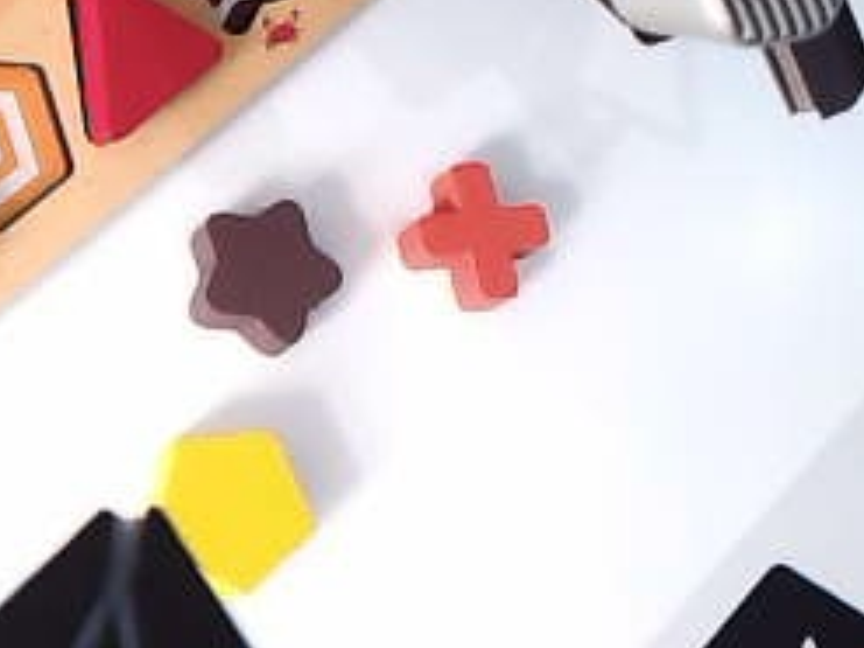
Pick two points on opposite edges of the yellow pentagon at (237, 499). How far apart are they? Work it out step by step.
Actual size ≈ 3.0 cm
Edge pixels: (190, 434), (283, 561)
Size in the image = √((283 - 190)² + (561 - 434)²) = 157 px
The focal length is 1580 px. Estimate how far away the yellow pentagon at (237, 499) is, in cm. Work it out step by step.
Depth = focal length · actual size / size in the image = 1580 · 3.0 / 157 = 30.2 cm
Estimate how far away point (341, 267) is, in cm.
32.8
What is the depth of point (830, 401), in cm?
38.8
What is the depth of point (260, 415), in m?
0.325
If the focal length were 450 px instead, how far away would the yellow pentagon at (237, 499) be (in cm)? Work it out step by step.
Depth = focal length · actual size / size in the image = 450 · 3.0 / 157 = 8.6 cm
